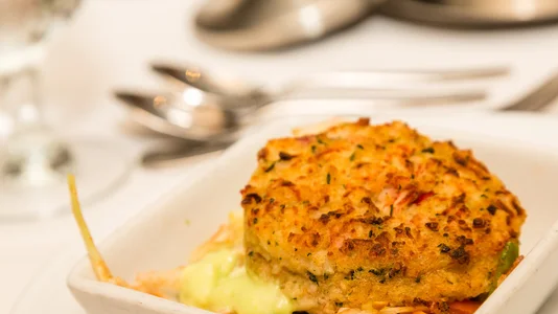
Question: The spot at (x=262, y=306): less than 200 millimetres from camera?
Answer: no

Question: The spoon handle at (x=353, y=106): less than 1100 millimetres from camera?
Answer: yes

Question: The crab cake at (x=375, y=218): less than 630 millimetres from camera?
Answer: yes

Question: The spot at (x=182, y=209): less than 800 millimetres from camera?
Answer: yes

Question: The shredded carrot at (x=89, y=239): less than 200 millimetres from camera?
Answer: no

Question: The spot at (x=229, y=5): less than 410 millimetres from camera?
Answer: no

